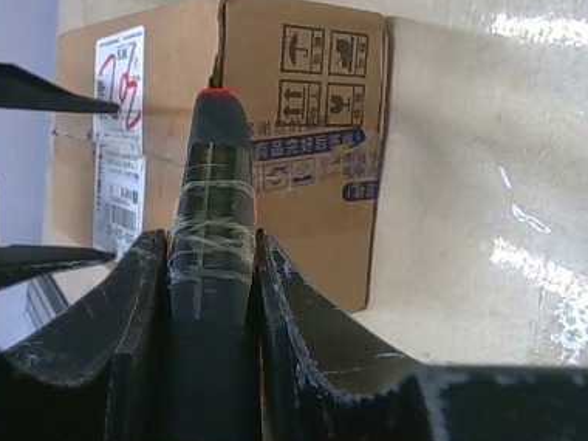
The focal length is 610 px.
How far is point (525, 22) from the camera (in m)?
0.229
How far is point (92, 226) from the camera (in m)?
0.383
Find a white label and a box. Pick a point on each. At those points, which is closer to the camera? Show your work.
White label: at (119, 61), depth: about 33.9 cm
Box: at (302, 64), depth: about 26.2 cm
Comparison: 26.2 < 33.9
Closer to the camera: box
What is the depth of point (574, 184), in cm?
21.3
